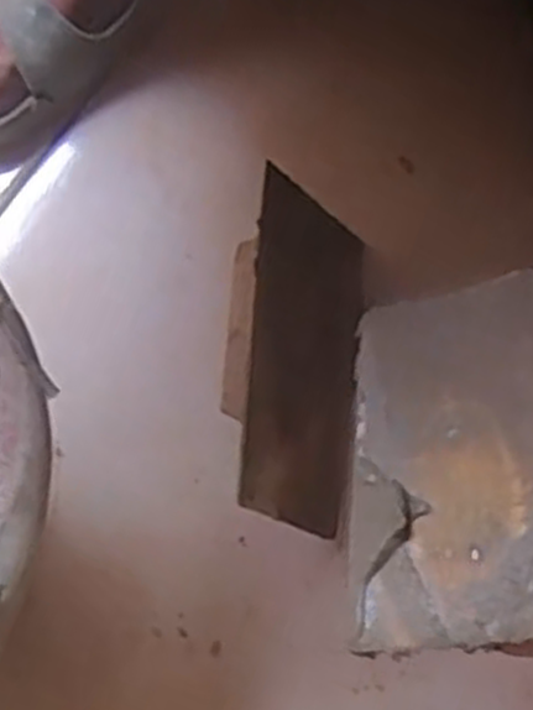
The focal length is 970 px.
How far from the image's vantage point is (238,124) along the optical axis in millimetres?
569

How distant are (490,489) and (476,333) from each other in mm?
49

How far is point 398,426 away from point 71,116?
13.71 inches

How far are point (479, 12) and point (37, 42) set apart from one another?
0.809 ft

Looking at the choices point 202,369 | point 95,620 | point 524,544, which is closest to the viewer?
point 524,544

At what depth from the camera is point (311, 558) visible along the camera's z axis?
47.2 centimetres

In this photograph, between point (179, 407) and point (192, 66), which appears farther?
point (192, 66)

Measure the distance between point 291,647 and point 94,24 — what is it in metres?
0.34

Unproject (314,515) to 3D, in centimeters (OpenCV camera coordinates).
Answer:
(2.3, 7.7, 46.0)

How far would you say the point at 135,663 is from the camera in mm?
453

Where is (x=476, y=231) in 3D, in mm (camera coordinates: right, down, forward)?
(114, -66, 530)

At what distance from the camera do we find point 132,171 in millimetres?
550

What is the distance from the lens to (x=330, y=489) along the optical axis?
47.0 centimetres

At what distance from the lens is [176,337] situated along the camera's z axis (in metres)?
0.52

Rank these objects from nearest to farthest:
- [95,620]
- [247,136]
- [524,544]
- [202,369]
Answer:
[524,544] → [95,620] → [202,369] → [247,136]

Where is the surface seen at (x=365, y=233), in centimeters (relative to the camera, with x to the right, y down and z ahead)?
(5.6, -6.7, 55.0)

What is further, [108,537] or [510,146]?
[510,146]

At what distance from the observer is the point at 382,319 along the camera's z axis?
298 mm

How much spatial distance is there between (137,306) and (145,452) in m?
0.08

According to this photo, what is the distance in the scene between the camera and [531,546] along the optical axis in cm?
24.5

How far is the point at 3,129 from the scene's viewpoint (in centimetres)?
53.5

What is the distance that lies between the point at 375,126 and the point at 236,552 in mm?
257

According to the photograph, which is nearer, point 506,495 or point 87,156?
point 506,495
